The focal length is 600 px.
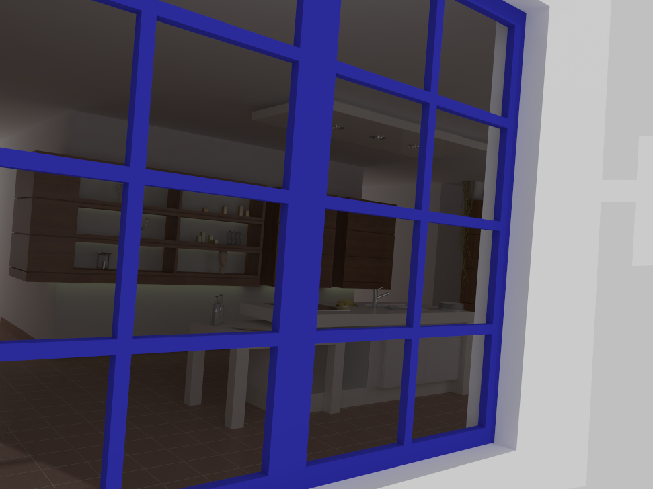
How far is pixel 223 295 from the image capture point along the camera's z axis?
23.4 feet

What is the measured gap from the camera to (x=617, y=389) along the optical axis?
7.68 ft

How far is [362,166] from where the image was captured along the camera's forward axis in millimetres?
8444

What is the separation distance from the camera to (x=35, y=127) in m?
6.97

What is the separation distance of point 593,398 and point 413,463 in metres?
0.90

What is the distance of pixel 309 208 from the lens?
4.74 feet

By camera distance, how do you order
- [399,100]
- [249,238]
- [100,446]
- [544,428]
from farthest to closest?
[249,238] → [399,100] → [100,446] → [544,428]

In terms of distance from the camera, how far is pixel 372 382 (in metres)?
5.14

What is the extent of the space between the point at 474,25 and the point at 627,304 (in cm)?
157

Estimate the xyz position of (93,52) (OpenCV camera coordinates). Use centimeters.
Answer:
(-155, -128, 397)

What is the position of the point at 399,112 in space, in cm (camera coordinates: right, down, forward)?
(62, -111, 503)

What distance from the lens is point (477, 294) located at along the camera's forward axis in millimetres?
2065

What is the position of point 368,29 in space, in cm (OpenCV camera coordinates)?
(23, -115, 320)

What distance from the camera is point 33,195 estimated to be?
17.8 ft

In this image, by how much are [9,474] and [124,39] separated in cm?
256

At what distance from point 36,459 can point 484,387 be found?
2.67m

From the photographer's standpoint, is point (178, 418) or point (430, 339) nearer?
point (178, 418)

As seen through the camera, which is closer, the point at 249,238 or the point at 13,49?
the point at 13,49

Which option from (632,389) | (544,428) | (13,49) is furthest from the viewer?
(13,49)

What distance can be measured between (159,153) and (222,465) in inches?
159

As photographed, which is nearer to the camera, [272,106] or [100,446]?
[100,446]

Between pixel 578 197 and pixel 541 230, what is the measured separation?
0.85ft

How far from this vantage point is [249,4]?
298cm
